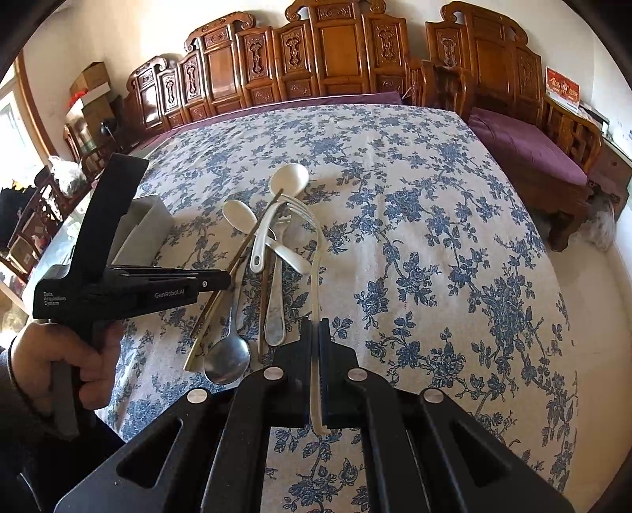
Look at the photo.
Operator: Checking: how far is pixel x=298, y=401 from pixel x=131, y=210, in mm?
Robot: ~434 mm
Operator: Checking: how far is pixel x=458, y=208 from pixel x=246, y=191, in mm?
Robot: ~300 mm
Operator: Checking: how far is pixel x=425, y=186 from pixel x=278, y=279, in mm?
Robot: ~234 mm
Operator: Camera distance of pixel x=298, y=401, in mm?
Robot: ~72 mm
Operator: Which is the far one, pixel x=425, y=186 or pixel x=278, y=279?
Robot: pixel x=425, y=186
